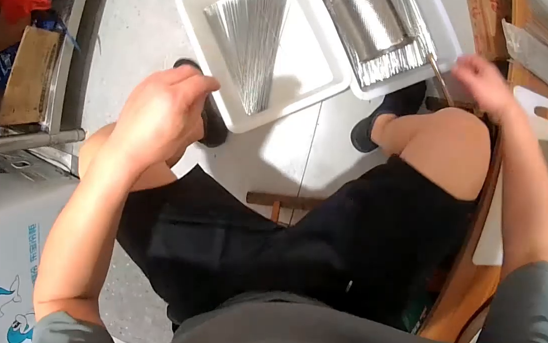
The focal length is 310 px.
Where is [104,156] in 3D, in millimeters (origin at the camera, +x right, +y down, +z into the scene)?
(-167, -12, 274)

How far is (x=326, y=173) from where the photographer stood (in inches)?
33.45

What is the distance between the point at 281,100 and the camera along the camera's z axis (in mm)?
801

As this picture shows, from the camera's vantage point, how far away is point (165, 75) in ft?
0.99

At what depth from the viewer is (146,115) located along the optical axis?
0.28 meters

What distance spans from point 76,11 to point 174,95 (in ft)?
2.37

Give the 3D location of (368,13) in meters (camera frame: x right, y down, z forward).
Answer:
(0.226, -0.352, 0.614)

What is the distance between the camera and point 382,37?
0.62 meters

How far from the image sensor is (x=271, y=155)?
0.85 m

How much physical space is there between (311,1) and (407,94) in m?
0.35

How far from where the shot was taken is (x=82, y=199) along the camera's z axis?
0.27 metres

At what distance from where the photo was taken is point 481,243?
0.53m

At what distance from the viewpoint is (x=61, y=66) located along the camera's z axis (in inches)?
27.58

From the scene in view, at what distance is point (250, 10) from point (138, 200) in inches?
24.56

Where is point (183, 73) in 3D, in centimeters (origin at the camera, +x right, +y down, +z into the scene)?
(-9.4, -10.3, 30.3)
